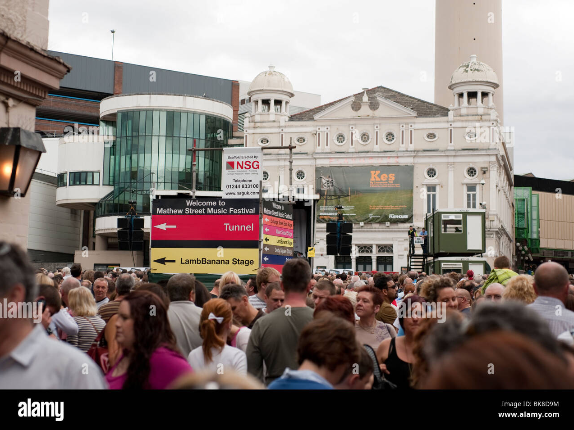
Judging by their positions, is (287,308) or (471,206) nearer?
(287,308)

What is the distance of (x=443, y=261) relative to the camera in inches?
1327

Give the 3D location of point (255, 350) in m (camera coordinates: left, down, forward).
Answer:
(0.25, 1.10, 5.54)

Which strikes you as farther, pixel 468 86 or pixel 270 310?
pixel 468 86

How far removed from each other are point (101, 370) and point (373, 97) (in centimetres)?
6489

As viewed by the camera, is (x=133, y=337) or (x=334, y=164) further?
(x=334, y=164)

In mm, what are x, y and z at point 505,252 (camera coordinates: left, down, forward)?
(-23961, 4157, 75007)

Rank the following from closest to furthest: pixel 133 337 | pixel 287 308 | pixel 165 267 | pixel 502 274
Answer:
pixel 133 337, pixel 287 308, pixel 502 274, pixel 165 267

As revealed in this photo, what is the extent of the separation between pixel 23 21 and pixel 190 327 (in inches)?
156

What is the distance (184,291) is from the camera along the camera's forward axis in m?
6.59

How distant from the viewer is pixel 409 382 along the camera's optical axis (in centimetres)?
519

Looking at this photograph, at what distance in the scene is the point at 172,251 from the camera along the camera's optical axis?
680 inches

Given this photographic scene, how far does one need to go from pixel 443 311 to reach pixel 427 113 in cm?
6472

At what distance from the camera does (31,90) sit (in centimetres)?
735

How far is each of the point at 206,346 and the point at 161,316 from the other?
121cm

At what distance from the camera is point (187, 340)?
247 inches

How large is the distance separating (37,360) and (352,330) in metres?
1.83

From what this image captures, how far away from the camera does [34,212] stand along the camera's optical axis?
221 ft

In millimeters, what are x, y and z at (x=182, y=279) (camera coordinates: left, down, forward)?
(1017, 629, 6678)

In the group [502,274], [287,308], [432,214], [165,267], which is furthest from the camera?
[432,214]

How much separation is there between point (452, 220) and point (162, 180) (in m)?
37.3

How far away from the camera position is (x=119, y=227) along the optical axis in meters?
26.8

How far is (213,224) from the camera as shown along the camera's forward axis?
17.1m
